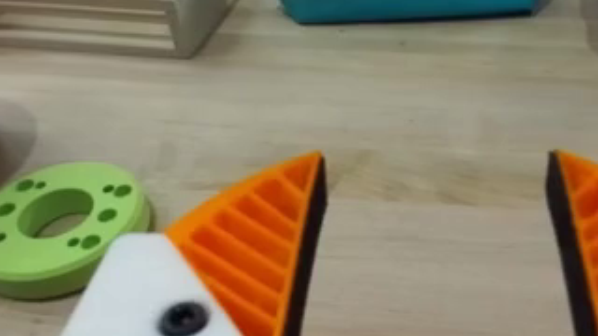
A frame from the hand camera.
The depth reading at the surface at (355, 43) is 53.7 centimetres.
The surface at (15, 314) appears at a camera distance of 38.0 centimetres.
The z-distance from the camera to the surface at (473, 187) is 40.4 centimetres.
